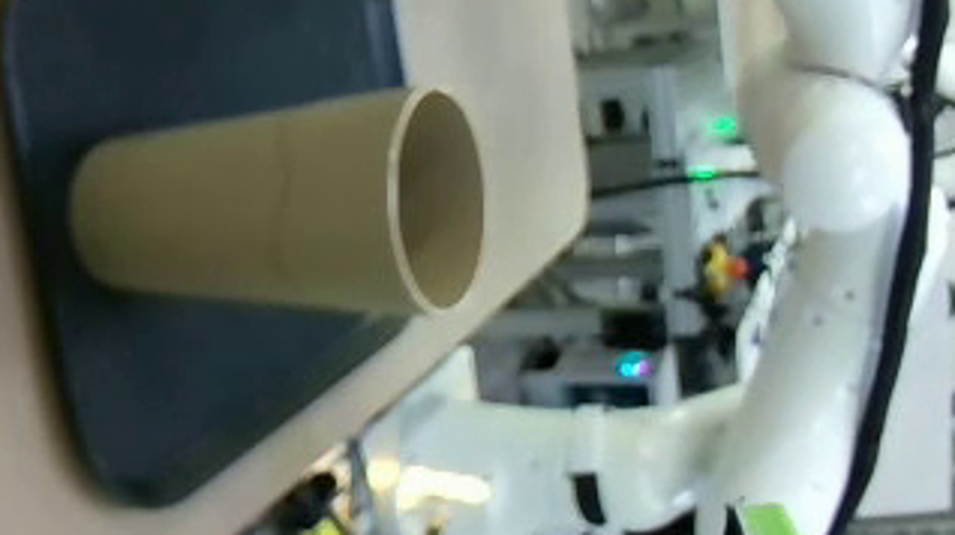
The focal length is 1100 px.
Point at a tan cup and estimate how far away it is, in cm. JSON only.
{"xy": [334, 202], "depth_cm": 37.2}
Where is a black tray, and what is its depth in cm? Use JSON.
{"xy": [142, 22], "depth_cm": 50.0}
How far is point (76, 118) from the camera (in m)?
0.456
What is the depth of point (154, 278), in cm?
43.5
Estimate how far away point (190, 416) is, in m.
0.512
